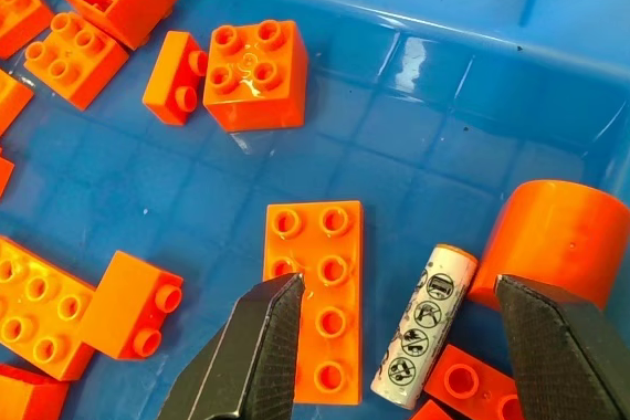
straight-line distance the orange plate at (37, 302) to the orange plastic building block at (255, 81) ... 111 mm
